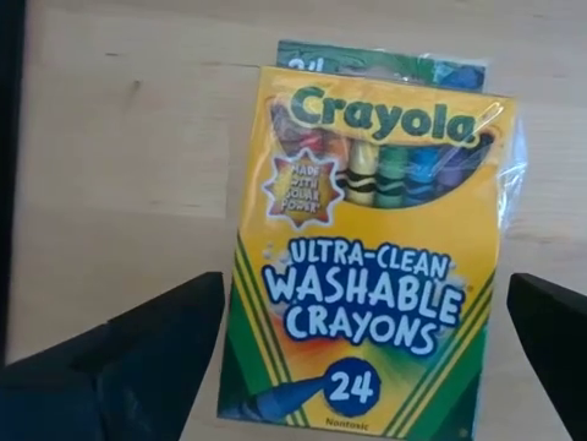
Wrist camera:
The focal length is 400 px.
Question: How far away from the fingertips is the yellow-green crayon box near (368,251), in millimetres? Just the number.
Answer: 10

